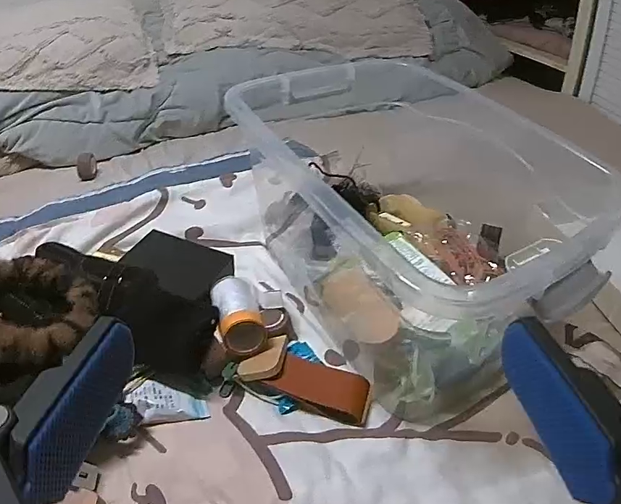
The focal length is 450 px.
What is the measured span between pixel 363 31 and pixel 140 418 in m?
0.968

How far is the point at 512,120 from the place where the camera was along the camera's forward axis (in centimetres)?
42.4

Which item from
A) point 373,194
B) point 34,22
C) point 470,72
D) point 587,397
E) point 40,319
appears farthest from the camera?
point 470,72

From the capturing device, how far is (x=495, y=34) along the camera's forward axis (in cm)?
123.3

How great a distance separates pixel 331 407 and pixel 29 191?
0.620 meters

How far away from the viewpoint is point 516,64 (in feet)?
3.974

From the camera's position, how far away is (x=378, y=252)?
270mm

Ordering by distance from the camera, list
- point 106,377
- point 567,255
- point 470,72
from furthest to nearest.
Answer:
point 470,72, point 567,255, point 106,377

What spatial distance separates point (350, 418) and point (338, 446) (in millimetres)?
29

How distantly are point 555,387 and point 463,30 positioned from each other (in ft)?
4.023

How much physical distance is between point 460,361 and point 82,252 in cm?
44.3

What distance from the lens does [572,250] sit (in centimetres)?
27.1

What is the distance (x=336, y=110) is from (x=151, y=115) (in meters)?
0.418

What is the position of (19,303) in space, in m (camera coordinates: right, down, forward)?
(-0.291, 0.061, 0.377)

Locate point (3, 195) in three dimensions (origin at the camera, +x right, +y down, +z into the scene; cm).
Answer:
(-53.6, -8.2, 64.1)

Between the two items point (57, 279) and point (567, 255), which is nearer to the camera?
point (567, 255)

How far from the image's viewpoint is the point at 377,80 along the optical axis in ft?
1.804

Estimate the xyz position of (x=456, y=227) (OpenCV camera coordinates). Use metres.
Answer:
(0.168, -0.026, 0.493)

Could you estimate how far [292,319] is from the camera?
1.555 feet

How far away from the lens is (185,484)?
320 mm

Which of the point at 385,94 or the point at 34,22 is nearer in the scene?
the point at 385,94

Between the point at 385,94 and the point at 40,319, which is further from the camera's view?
the point at 385,94

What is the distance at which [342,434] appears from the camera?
14.48 inches
